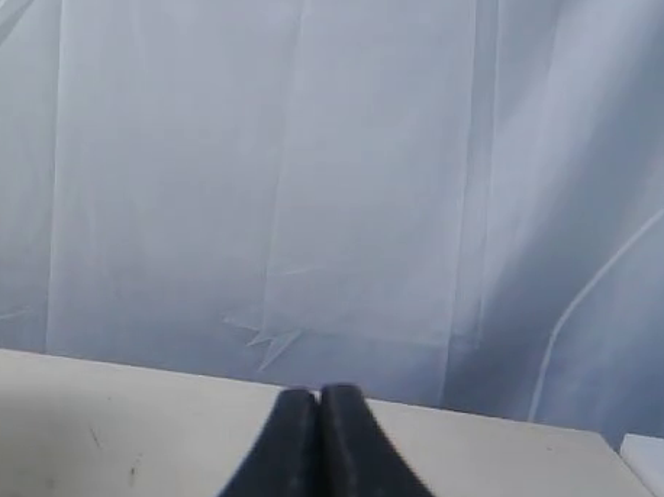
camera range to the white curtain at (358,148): 774 millimeters.
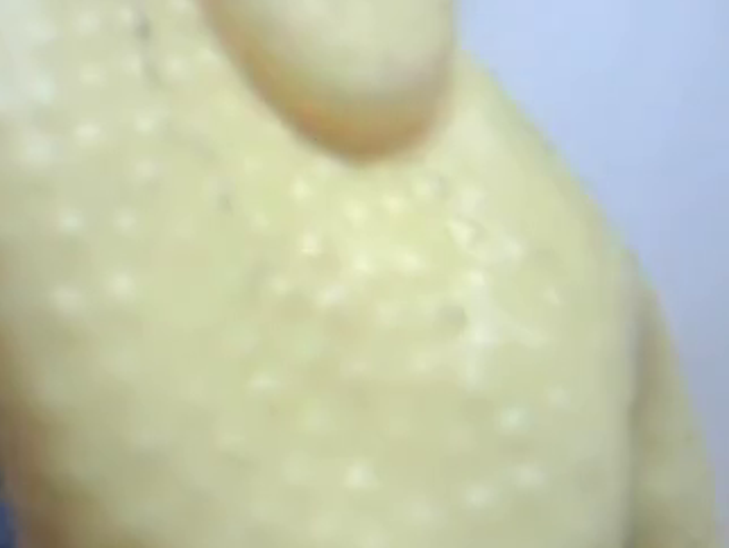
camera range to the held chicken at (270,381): 79 millimeters.
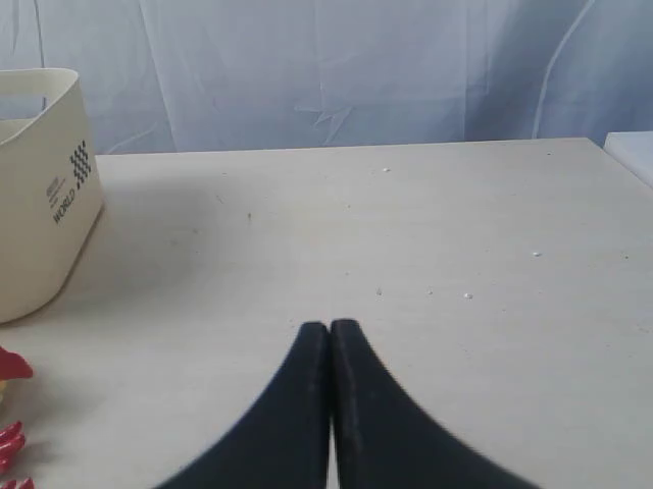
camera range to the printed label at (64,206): 443 millimeters.
